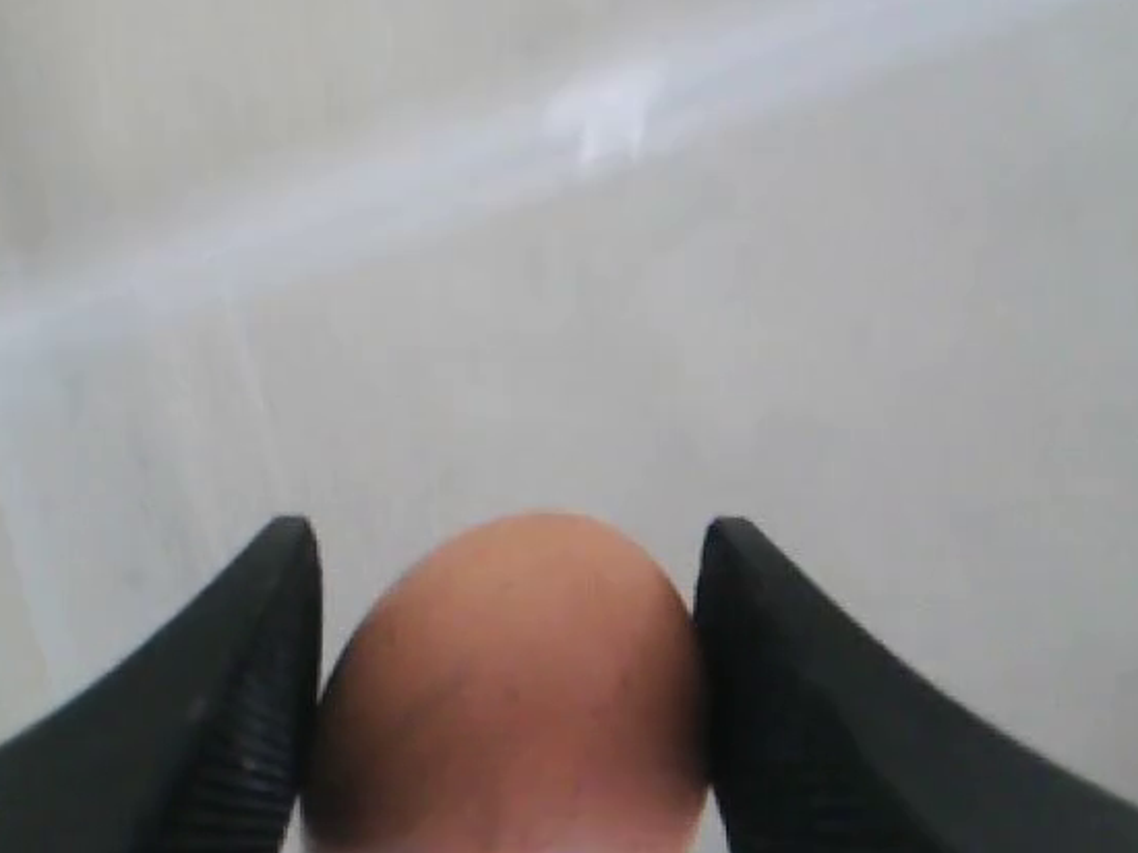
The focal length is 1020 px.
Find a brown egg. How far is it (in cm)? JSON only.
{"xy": [512, 713], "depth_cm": 10.2}
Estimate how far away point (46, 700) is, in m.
0.298
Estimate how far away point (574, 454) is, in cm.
29.1
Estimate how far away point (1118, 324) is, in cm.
27.6
